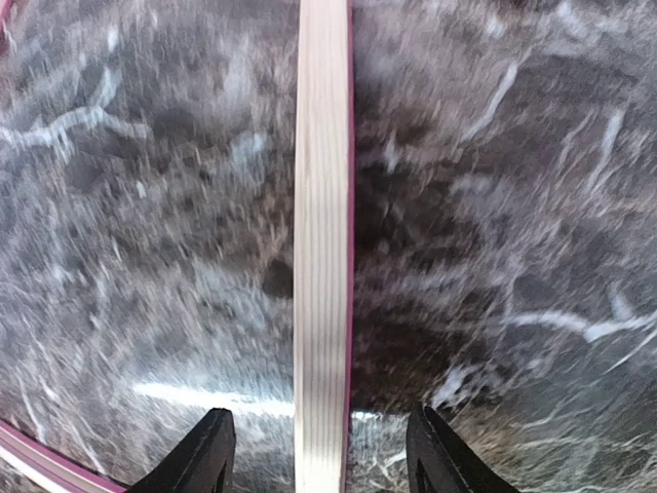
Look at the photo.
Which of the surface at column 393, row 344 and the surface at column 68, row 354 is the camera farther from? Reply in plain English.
Probably the surface at column 68, row 354.
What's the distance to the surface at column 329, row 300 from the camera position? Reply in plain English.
The camera is 4.5 in from the surface at column 329, row 300.
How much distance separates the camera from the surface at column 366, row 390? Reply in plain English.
About 5.0 in.
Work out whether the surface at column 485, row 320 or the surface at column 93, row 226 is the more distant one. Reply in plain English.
Probably the surface at column 93, row 226.
